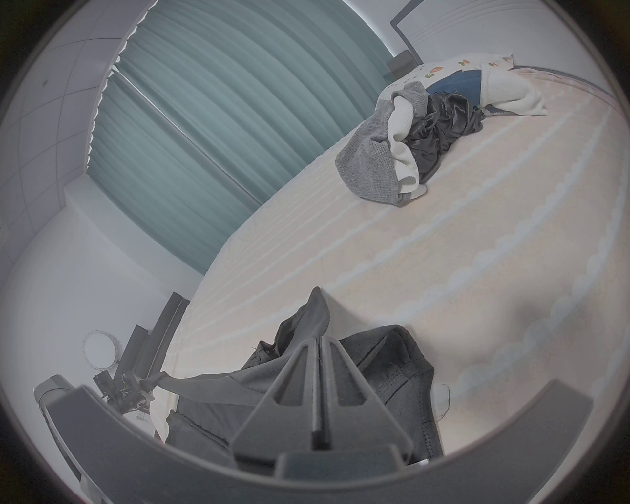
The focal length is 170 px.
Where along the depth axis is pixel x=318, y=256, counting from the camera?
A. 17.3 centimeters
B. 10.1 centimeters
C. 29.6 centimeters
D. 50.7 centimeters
C.
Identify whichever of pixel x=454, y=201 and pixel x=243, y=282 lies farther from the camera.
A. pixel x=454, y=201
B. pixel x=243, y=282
B.
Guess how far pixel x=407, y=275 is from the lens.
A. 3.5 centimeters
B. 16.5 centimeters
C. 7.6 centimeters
B.
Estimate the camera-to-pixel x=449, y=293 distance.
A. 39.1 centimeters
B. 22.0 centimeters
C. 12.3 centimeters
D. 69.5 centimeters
C.
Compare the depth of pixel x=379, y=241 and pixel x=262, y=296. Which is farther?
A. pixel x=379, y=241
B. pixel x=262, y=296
B.
